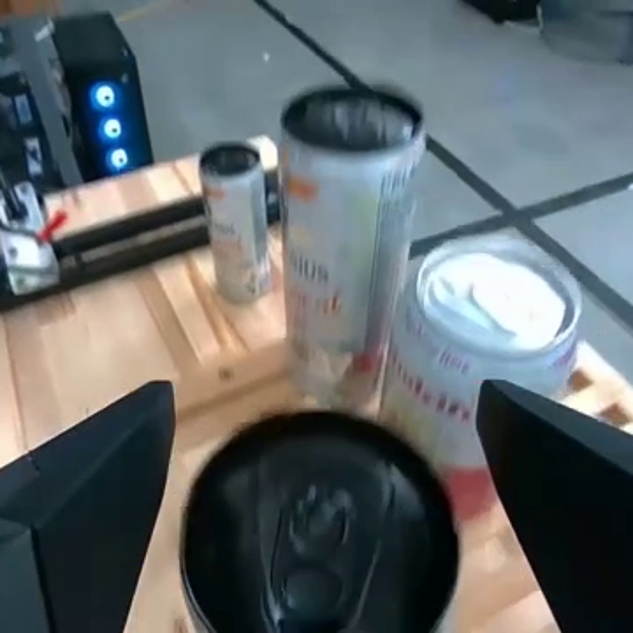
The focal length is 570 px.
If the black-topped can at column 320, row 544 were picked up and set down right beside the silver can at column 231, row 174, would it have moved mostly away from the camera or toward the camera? Away from the camera.
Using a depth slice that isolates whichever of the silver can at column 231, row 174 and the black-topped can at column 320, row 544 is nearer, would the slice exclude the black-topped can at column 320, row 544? No.
